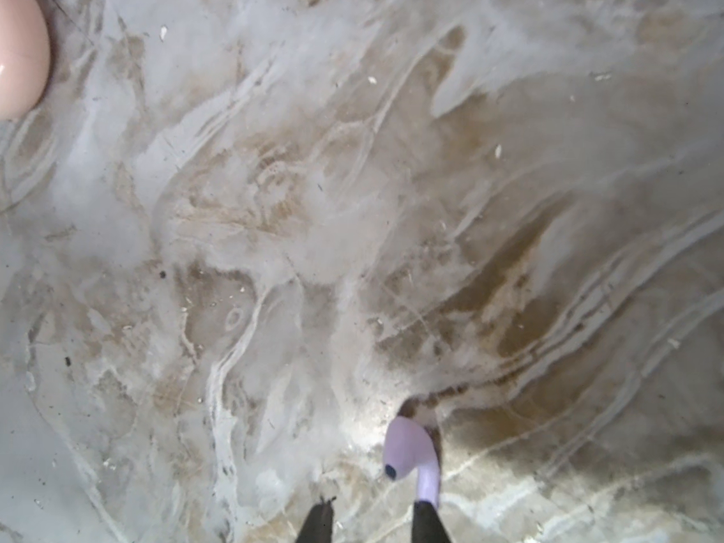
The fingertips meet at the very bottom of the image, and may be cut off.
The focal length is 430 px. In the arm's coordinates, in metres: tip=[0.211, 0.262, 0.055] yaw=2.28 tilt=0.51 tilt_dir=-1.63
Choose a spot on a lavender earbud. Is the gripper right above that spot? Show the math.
Lavender earbud: pixel (408, 451)
Going straight down, the gripper lands at: (403, 463)
Gap right in the image ~ 0.001 m
Gap up in the image ~ 0.002 m
Image right, in the arm's axes = (cos(yaw), sin(yaw)) = (cos(2.28), sin(2.28)) = (-0.651, 0.759)
Image up, in the arm's axes = (-sin(yaw), cos(yaw)) = (-0.759, -0.651)
Move = gap right * image right + gap up * image up = 0.001 * (-0.651, 0.759) + 0.002 * (-0.759, -0.651) = (-0.002, -0.001) m
New position = tip + move = (0.211, 0.262) + (-0.002, -0.001) = (0.209, 0.261) m
Length of the move = sqrt((-0.002)**2 + (-0.001)**2) = 0.002 m
Lined up (within 0.02 m)? 0.002 < 0.02, so yes
